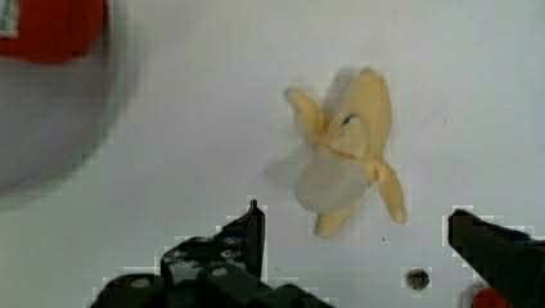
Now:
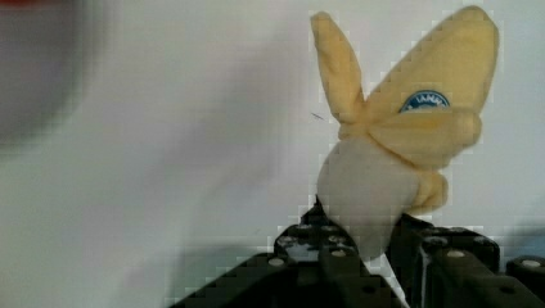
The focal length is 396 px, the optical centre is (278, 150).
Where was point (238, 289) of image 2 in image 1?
on the gripper
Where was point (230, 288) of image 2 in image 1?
on the gripper
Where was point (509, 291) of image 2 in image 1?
on the gripper
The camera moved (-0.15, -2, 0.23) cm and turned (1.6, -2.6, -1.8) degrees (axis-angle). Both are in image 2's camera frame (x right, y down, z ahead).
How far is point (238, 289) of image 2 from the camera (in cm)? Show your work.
In image 1: it moves with the camera, so can't triangulate
Estimated depth ~ 9.5 cm
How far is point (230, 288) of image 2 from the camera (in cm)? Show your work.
In image 1: it moves with the camera, so can't triangulate
Estimated depth ~ 9.6 cm
